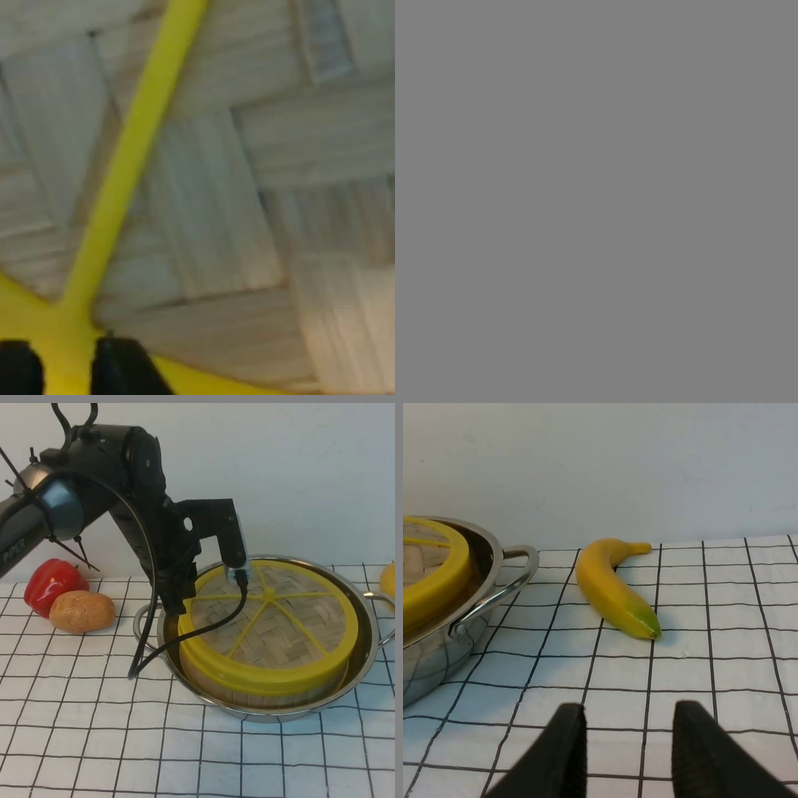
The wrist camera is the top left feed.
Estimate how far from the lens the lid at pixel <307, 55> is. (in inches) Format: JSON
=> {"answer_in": 4.7}
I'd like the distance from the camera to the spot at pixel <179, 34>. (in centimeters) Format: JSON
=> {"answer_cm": 12.1}
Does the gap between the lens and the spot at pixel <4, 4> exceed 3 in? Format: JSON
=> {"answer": true}
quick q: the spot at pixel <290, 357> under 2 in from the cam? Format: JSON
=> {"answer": false}
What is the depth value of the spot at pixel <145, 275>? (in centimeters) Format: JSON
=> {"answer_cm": 13.3}
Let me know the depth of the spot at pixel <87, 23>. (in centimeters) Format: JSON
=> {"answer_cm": 12.6}
